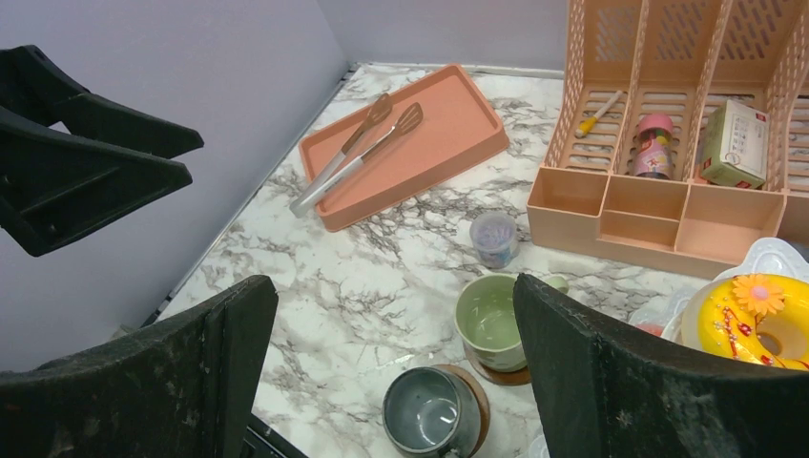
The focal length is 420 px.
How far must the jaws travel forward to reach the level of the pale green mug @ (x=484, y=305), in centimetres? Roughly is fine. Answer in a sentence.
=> Ignoring sideways offset, the pale green mug @ (x=484, y=305) is ahead of the fingertips along the approach axis by 17 centimetres.
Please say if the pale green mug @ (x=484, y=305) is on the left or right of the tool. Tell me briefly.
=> The pale green mug @ (x=484, y=305) lies to the gripper's right.
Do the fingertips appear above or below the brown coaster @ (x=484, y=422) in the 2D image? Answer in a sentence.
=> The fingertips appear above the brown coaster @ (x=484, y=422) in the 2D image.
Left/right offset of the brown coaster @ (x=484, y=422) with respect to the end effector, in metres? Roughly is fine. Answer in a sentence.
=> Lining my fingers up with the brown coaster @ (x=484, y=422) takes a sideways move of 0.09 metres right.
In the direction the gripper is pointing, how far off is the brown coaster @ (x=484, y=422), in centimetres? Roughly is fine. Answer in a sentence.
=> The approach-axis offset between the TCP and the brown coaster @ (x=484, y=422) is 5 centimetres.
